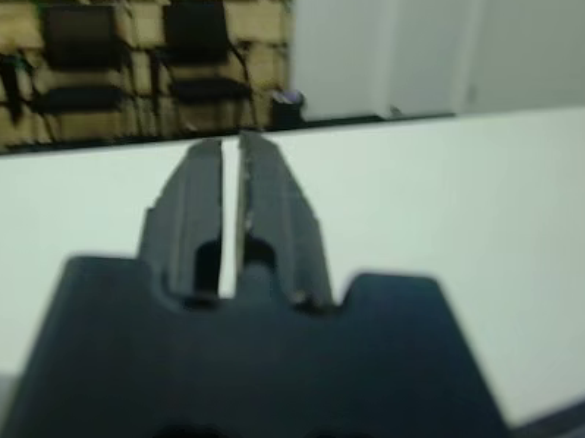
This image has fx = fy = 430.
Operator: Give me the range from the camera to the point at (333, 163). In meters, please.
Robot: The point at (333, 163) sits about 0.616 meters away.
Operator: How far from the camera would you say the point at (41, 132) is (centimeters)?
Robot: It's 255.1 centimeters away.
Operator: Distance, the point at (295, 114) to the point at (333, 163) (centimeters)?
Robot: Close to 246.8 centimeters.
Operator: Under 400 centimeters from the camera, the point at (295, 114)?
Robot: yes
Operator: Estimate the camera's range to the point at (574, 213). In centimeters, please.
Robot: Close to 52.7 centimeters.
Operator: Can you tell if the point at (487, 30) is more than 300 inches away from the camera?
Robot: no
